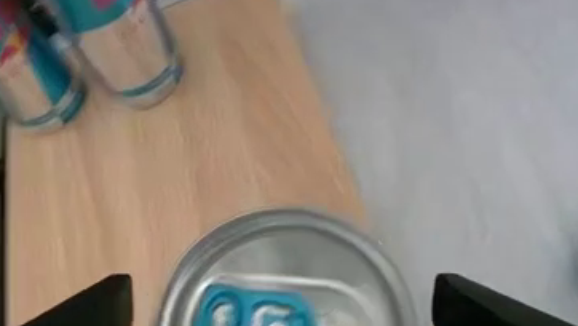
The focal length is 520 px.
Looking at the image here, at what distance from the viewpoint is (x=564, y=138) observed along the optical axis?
0.297 m

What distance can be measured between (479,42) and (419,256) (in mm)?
146

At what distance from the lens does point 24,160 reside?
0.991 feet

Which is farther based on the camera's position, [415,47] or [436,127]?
[415,47]

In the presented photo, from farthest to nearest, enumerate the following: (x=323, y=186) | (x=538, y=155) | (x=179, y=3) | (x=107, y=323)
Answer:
(x=179, y=3), (x=538, y=155), (x=323, y=186), (x=107, y=323)

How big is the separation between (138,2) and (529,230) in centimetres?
22.8

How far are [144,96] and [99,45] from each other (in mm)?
43

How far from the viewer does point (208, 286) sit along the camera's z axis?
102 mm

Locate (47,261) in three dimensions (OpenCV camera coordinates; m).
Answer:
(-0.130, 0.053, 0.262)

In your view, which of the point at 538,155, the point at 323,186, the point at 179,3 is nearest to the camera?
the point at 323,186

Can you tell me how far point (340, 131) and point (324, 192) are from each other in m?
0.080

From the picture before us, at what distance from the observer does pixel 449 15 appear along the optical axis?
13.94 inches

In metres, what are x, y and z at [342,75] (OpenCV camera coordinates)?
(0.033, -0.056, 0.347)

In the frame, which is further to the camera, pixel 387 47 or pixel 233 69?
pixel 387 47

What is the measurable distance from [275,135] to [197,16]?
0.111 metres

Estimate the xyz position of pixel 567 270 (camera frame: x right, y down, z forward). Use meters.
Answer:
(0.134, 0.053, 0.262)

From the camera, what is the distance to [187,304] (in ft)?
0.330

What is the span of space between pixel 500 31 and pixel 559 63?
4.0 centimetres

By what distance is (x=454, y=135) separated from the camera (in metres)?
0.310

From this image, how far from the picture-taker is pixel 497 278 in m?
0.265

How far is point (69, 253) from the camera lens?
26.2cm

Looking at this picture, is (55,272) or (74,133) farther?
(74,133)

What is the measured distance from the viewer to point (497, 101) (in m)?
0.316
